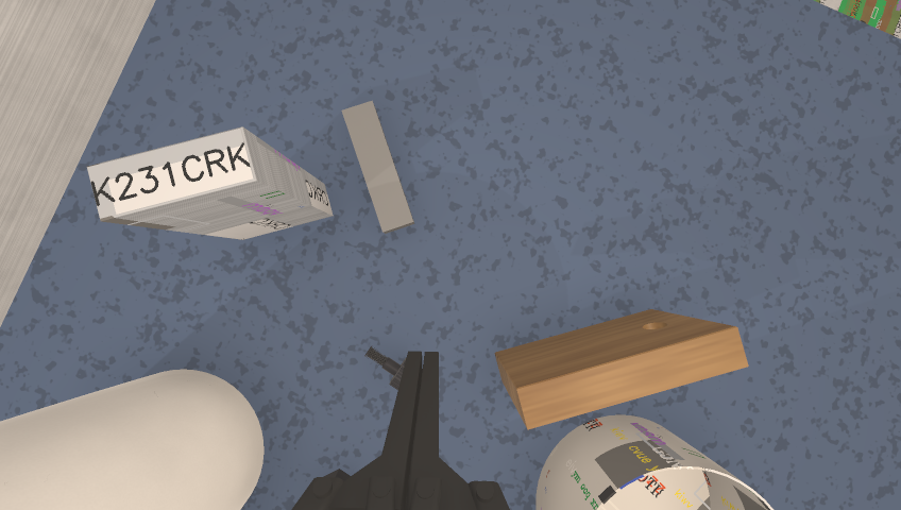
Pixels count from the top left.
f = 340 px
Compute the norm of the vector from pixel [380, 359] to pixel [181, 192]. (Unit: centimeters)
13.8 cm.
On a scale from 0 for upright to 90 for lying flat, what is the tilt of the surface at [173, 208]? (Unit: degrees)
0 deg.
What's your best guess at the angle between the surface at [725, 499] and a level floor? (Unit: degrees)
89 deg.
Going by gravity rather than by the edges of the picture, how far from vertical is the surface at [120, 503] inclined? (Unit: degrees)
2 deg.
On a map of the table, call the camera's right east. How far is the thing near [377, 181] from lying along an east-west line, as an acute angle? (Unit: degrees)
71 deg.
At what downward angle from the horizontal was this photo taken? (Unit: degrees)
88 deg.
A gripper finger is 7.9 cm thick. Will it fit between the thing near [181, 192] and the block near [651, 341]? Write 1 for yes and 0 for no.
1
